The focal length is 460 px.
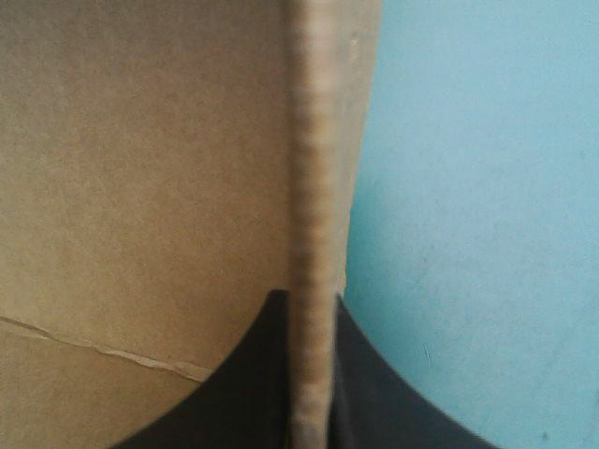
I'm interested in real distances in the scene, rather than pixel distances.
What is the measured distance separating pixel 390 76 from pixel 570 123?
0.113 meters

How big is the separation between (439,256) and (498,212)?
4.4 centimetres

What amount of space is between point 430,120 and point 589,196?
103 mm

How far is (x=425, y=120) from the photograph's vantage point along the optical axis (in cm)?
30.0

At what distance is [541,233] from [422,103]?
4.24 inches

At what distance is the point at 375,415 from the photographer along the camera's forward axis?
0.068m

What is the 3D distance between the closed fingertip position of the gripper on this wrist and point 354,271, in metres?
0.171

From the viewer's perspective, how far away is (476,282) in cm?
27.7

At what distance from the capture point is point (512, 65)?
0.979 ft

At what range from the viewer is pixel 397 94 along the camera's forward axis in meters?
0.307

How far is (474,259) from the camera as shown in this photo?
0.279m

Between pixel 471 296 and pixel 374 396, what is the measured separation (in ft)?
0.730

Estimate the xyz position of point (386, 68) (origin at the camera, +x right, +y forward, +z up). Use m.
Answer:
(0.059, 0.312, 0.090)

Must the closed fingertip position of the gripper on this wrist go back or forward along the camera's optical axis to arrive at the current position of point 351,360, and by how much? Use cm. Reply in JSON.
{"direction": "back", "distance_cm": 3.7}

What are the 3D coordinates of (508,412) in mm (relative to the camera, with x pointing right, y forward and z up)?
(118, 262, -117)

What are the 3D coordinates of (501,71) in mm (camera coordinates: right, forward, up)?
(130, 299, 84)

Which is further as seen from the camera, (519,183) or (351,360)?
(519,183)

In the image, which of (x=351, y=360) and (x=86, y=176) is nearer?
(x=351, y=360)

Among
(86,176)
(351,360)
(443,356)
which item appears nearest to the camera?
(351,360)

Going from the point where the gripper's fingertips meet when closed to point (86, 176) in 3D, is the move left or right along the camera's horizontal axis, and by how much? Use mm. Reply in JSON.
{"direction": "left", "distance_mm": 91}

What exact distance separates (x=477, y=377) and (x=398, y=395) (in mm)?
222

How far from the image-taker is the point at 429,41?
12.22 inches

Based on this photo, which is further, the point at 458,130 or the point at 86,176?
the point at 458,130

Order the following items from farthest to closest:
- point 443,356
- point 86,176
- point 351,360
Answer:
point 443,356 → point 86,176 → point 351,360

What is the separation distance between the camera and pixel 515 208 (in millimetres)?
281

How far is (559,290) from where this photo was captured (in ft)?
0.883

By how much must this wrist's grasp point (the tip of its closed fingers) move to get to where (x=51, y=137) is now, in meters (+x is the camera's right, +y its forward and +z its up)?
(-0.105, 0.073, 0.059)
